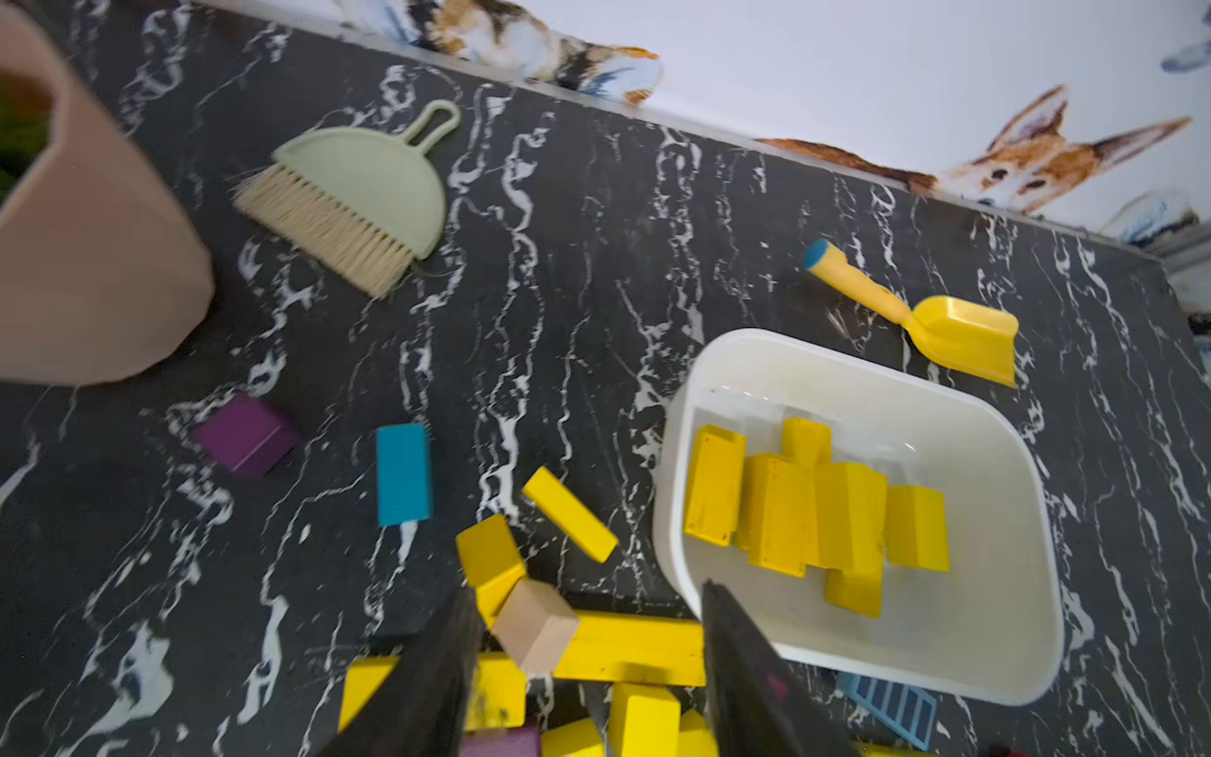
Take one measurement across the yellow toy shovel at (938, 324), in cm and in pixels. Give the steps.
Actual size ≈ 18.4 cm
Edge pixels: (815, 275), (1014, 354)
Apparent size = sqrt((1014 - 815)^2 + (354 - 275)^2) = 214 px
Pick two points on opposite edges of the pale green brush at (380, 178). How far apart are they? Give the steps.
Actual size ≈ 11.1 cm
Edge pixels: (308, 132), (443, 220)
Apparent size = sqrt((443 - 308)^2 + (220 - 132)^2) = 161 px
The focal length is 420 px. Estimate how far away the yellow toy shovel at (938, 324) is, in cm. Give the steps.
Depth = focal length * actual size / apparent size = 420 * 18.4 / 214 = 36.1 cm
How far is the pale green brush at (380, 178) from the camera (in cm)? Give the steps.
Depth = focal length * actual size / apparent size = 420 * 11.1 / 161 = 29.0 cm
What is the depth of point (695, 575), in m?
0.268
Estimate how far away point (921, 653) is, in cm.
26.9
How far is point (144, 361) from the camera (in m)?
0.233
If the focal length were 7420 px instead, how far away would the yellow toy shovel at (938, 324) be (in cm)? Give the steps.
Depth = focal length * actual size / apparent size = 7420 * 18.4 / 214 = 638.0 cm
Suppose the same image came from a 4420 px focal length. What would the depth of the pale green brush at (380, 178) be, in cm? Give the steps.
Depth = focal length * actual size / apparent size = 4420 * 11.1 / 161 = 304.7 cm
